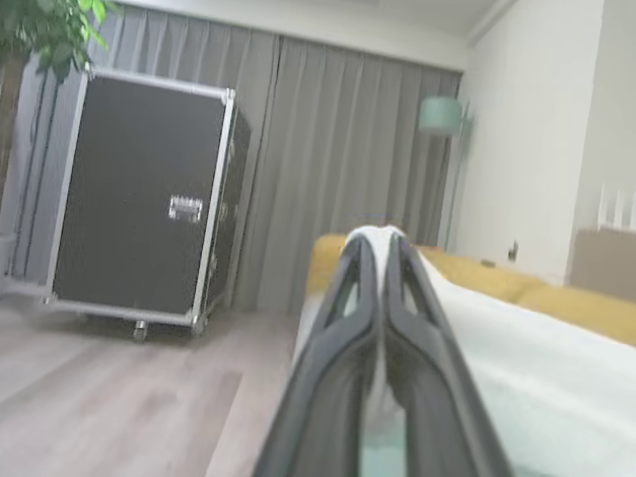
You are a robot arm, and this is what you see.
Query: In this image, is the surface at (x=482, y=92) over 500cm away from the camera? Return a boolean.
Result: false
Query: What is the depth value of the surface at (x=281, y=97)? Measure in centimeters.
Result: 367cm
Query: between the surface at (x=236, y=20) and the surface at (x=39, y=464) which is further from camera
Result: the surface at (x=236, y=20)
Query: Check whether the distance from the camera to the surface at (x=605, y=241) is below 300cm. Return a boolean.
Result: true
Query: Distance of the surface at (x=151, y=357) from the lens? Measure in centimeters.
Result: 240cm
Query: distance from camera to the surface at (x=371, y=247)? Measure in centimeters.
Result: 10cm
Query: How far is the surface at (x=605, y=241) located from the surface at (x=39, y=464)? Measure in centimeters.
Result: 186cm
